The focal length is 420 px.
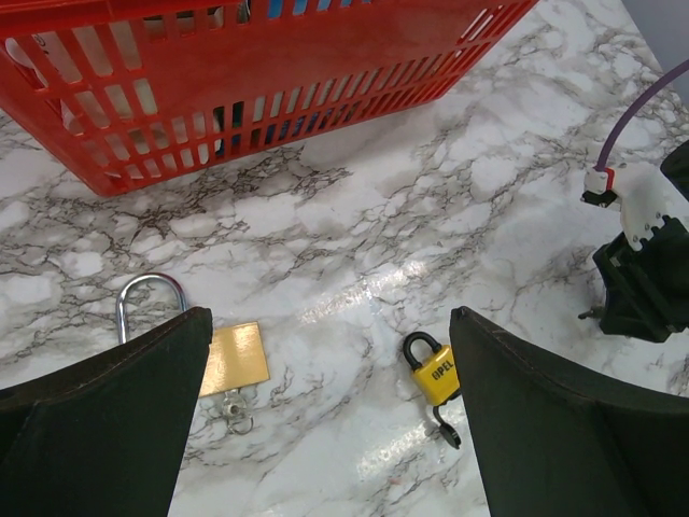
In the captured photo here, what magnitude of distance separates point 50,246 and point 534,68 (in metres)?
0.595

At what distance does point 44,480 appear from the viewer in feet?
0.224

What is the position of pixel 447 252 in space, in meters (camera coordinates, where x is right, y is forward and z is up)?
(0.105, 0.443, 0.012)

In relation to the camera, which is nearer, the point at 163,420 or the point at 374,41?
the point at 163,420

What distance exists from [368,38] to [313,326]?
0.781 ft

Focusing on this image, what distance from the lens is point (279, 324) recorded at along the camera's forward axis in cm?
37.6

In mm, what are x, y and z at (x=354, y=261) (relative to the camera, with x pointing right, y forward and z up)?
(7, 412, 2)

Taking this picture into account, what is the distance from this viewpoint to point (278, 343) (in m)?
0.371

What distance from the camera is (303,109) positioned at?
0.363 m

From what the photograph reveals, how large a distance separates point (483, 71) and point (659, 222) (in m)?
0.285

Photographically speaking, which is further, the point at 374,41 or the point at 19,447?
the point at 374,41

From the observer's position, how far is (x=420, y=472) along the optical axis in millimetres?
372

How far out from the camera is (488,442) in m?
0.110

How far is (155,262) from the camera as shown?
363 mm

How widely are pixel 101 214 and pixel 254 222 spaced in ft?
0.427

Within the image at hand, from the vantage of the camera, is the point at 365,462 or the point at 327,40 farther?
the point at 365,462

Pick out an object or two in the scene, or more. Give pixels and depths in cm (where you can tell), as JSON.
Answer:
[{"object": "yellow padlock", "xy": [433, 372], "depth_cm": 37.5}, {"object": "small key ring", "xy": [237, 411]}, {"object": "brass padlock", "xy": [231, 358], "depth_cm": 34.3}]

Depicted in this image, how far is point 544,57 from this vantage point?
572 mm
